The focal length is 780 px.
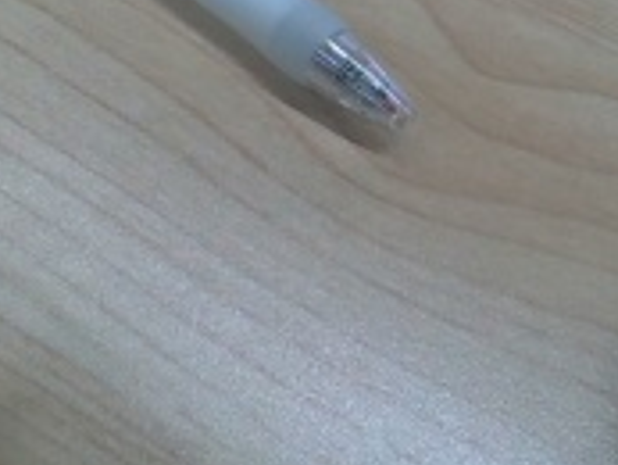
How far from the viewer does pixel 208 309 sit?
0.347 feet

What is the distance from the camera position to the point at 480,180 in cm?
11.7

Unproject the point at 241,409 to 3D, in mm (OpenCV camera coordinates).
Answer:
(-9, 23, 100)

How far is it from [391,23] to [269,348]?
6.0 cm

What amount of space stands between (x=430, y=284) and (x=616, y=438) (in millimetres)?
31

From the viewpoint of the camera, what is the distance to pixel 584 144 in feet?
0.40

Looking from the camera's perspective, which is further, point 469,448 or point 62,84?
point 62,84

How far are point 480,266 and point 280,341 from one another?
0.03 metres

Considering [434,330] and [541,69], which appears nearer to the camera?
[434,330]

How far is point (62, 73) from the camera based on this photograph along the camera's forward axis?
123mm

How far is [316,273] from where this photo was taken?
0.11 m

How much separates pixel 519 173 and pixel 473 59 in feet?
0.07

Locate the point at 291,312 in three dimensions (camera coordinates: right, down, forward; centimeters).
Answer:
(-0.3, 1.1, 10.6)

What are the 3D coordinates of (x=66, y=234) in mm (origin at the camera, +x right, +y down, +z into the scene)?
(-35, 0, 110)

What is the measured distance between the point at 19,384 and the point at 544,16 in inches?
3.98

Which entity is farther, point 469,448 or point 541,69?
point 541,69

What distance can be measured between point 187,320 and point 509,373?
0.143 feet

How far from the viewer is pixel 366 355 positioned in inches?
4.10

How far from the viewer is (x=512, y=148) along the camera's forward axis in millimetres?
120

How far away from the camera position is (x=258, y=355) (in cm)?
10.3

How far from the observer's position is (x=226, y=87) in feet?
0.41
